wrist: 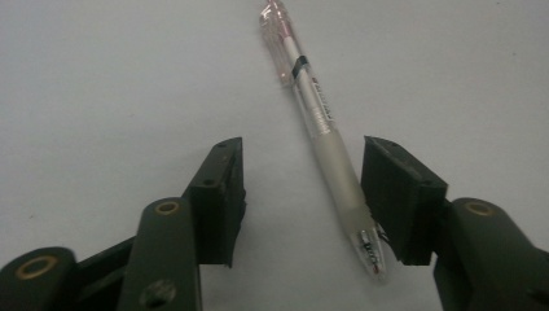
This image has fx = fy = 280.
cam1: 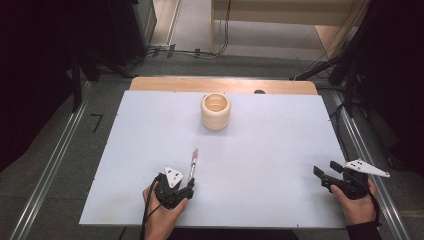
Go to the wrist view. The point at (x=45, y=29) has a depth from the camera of 150mm.
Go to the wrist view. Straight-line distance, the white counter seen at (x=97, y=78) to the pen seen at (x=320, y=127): 109mm.
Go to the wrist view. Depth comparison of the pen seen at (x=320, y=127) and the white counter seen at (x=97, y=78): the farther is the white counter.
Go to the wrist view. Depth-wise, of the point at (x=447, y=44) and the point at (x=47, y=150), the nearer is the point at (x=47, y=150).
